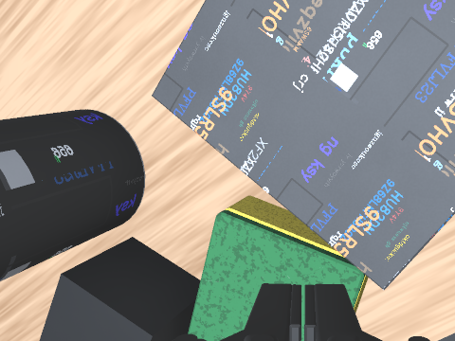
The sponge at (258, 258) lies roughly 86 mm from the fingertips.
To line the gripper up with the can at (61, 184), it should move 101 mm left and 18 mm up.
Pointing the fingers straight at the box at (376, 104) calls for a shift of 25 mm right and 53 mm up.
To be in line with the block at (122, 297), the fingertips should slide 83 mm left.
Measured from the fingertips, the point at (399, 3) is 105 mm away.
